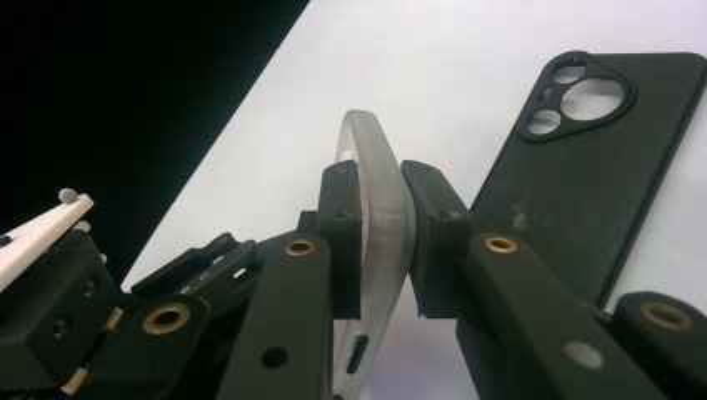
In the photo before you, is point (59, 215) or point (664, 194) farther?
point (664, 194)

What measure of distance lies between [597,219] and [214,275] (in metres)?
0.179

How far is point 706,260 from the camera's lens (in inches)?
5.78

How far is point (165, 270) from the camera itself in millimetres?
174

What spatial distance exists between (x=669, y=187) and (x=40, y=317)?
0.853 feet

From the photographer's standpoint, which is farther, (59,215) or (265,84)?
(265,84)

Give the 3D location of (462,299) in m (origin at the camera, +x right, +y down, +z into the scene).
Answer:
(0.024, 0.022, 0.078)

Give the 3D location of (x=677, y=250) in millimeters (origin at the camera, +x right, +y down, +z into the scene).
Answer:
(138, 22, 153)

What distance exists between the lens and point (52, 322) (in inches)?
5.00

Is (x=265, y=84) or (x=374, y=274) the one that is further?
(x=265, y=84)

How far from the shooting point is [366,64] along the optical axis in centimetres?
36.1

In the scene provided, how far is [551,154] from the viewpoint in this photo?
0.196 m

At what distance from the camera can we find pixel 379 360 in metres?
0.210

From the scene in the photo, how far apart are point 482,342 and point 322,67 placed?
1.274 feet

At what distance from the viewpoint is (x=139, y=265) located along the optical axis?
1.486 ft

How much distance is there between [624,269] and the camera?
0.161 metres

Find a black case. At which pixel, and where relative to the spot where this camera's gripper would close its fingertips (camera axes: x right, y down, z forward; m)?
(582, 167), offset (0.107, -0.023, 0.070)

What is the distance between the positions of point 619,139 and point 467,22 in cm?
17.3
